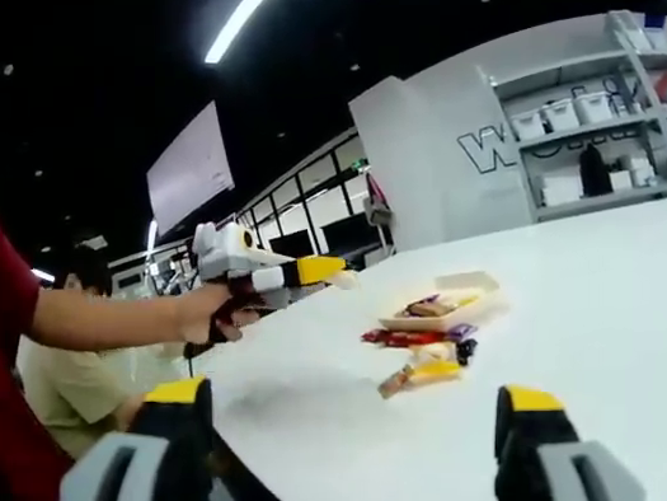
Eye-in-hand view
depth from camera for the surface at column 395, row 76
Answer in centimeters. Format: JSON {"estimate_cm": 254}
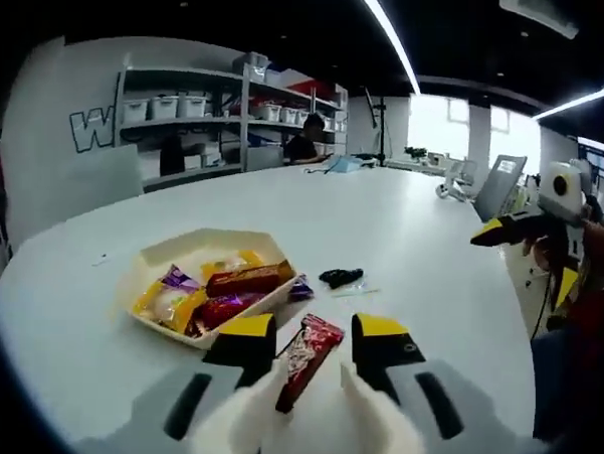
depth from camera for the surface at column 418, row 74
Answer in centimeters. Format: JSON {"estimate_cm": 335}
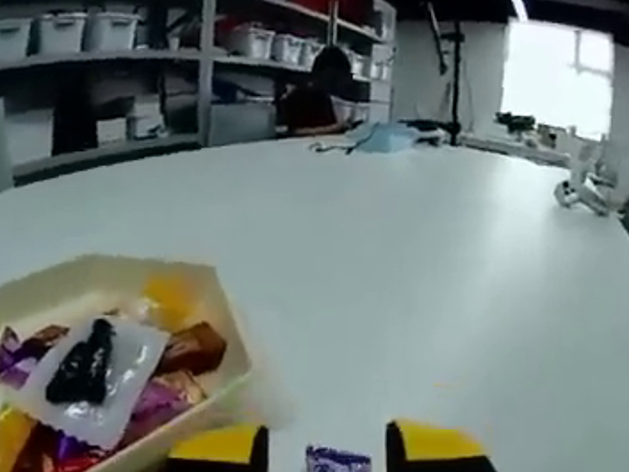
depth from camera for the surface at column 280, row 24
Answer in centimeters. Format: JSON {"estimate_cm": 322}
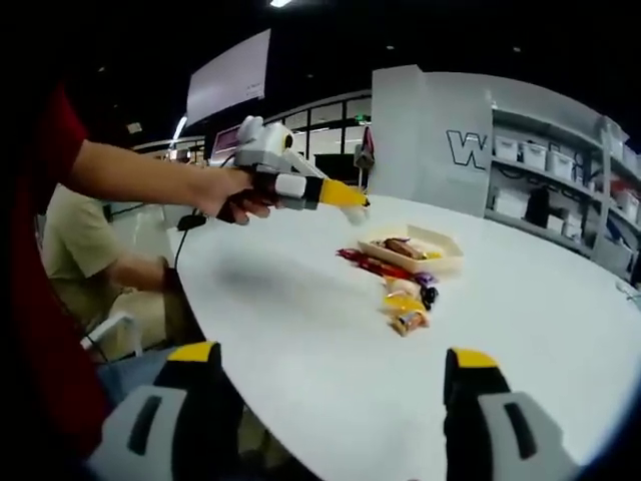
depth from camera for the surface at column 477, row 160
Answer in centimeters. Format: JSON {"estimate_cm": 192}
